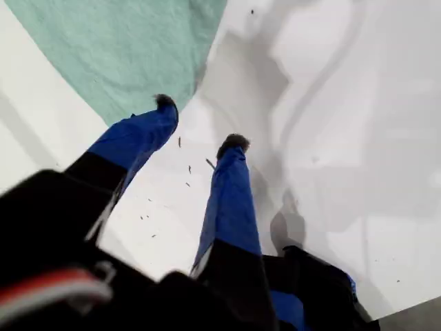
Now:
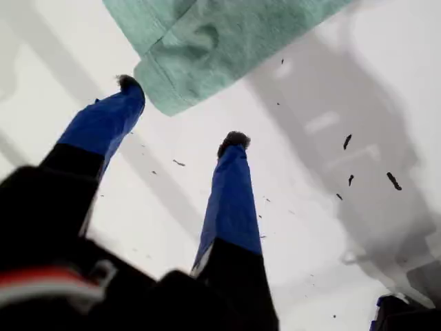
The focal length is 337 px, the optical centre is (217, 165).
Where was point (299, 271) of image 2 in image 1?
[169, 244]
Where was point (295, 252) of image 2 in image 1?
[162, 224]
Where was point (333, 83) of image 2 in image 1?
[146, 86]
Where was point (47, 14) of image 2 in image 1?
out of view
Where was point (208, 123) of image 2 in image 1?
[87, 126]
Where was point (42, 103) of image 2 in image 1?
out of view
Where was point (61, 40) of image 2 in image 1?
out of view
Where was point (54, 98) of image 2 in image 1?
out of view
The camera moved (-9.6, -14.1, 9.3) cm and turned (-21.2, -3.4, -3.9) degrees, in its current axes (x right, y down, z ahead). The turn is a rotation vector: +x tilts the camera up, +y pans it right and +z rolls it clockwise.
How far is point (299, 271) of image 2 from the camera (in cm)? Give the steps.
In image 1: (169, 244)
Lens distortion: small
Corrected for the turn = (169, 244) rotated by (21.2, 3.4, 3.9) degrees = (189, 115)
Shift in y = 115 - 271 = -156 px
Pixels from centre = 115 - 165 = -50 px
Depth = (focal length · move down - pixels from centre · move ahead) / shift = (337 · (-14.1) - (-50) · 9.3) / (-156) = (-4751.7 - (-465)) / (-156) = -4286.7 / (-156) = 27.5 cm
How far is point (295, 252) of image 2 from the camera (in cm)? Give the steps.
In image 1: (162, 224)
Lens distortion: small
Corrected for the turn = (162, 224) rotated by (21.2, 3.4, 3.9) degrees = (183, 95)
Shift in y = 95 - 252 = -157 px
Pixels from centre = 95 - 165 = -70 px
Depth = (focal length · move down - pixels from centre · move ahead) / shift = (337 · (-14.1) - (-70) · 9.3) / (-157) = (-4751.7 - (-651)) / (-157) = -4100.7 / (-157) = 26.1 cm
